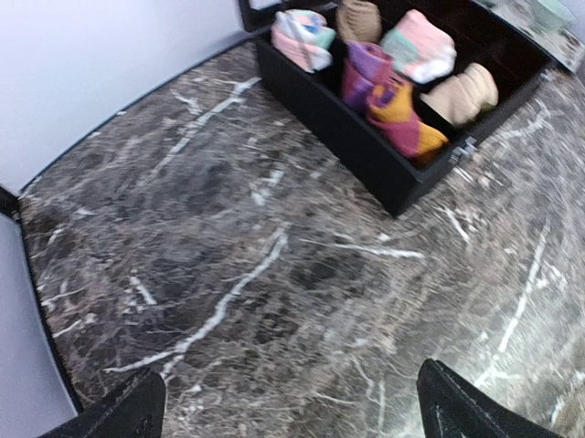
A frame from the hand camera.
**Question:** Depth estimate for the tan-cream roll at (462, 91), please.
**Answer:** 0.257m

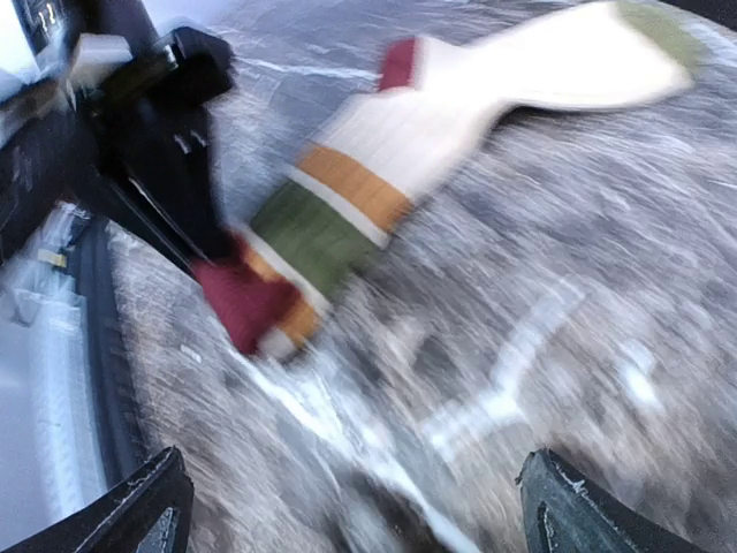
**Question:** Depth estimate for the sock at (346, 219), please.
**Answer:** 0.169m

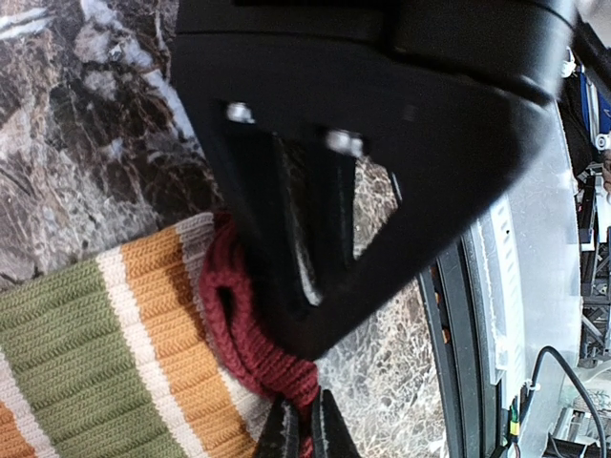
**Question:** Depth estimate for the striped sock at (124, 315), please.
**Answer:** 0.071m

